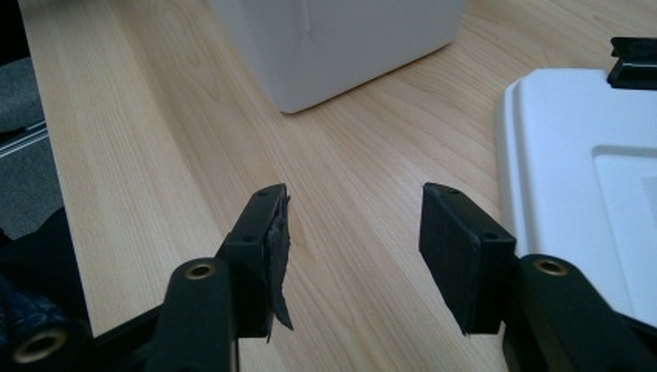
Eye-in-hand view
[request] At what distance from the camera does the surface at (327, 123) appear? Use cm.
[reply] approximately 23.9 centimetres
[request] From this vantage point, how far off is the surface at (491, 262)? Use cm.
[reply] approximately 7.1 centimetres
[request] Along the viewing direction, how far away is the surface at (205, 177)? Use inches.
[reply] approximately 8.9 inches
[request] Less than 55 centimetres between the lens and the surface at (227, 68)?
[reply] yes
